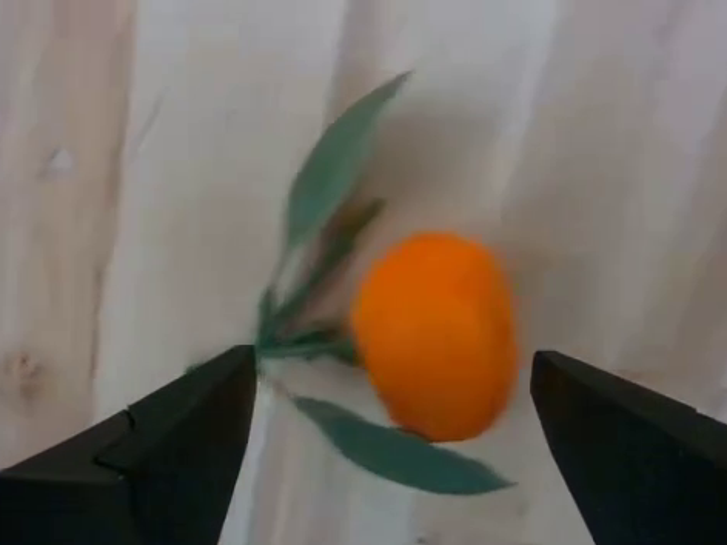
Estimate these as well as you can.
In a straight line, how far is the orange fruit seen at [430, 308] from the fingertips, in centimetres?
2.2 cm

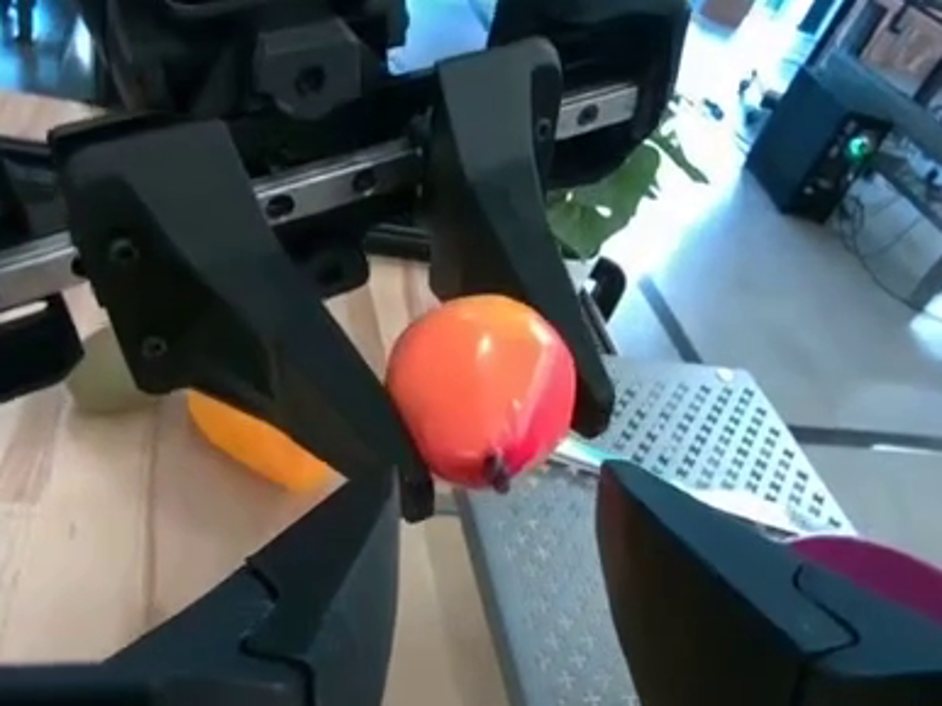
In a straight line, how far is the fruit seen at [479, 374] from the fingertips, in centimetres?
1.9 cm

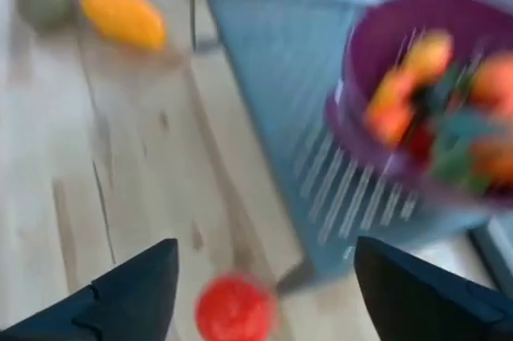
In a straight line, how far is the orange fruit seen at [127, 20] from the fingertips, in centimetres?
38.9 cm

